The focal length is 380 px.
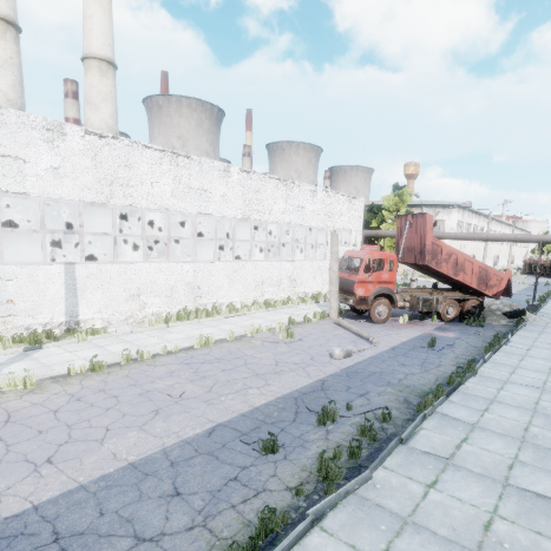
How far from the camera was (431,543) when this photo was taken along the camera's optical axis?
483 cm

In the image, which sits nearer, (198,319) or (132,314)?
(132,314)

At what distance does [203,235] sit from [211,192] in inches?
893

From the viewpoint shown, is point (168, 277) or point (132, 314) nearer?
point (132, 314)

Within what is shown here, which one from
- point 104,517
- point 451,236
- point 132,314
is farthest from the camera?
point 451,236

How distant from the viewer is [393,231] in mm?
31340

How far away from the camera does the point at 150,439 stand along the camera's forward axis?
301 inches

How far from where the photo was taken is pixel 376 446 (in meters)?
7.34

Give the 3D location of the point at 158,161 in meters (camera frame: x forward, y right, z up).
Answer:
(18.28, -5.21, 5.14)

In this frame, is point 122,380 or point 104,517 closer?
point 104,517

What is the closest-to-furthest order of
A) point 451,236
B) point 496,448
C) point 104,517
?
point 104,517, point 496,448, point 451,236

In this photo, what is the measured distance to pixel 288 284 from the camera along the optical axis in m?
25.8

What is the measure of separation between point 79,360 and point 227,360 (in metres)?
4.56

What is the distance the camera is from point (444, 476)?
6338 mm

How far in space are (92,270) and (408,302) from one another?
15309 mm

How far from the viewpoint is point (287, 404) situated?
935 centimetres

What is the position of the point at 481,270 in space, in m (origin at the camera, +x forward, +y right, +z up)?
(20.05, 11.55, 0.25)

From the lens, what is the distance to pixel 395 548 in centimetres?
477

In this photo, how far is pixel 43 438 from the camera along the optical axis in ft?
25.3

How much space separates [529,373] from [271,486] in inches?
415

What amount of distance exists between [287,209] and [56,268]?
45.5 ft

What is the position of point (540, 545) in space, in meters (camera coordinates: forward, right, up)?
(4.72, 3.75, -3.82)

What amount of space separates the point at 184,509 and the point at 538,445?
7.23 meters
